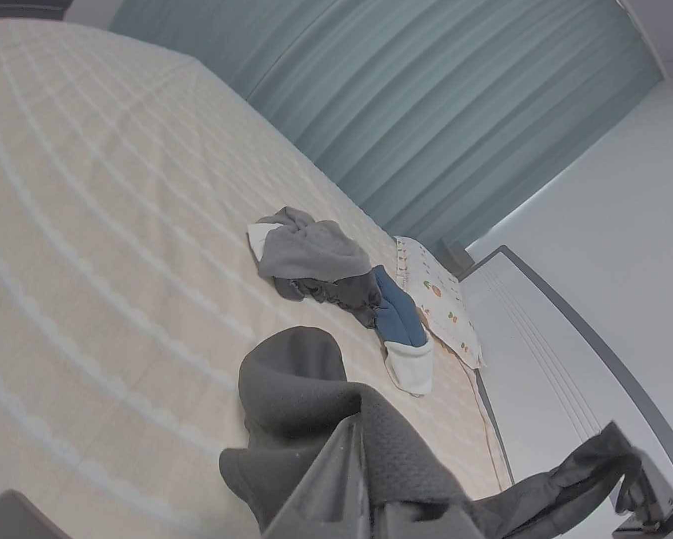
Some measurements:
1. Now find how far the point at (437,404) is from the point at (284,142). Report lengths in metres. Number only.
1.202
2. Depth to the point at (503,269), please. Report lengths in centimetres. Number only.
113.9
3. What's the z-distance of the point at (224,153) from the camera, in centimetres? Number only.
64.3
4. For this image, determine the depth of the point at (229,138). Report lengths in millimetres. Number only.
731
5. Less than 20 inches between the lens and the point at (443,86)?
nope
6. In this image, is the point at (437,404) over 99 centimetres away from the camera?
nope
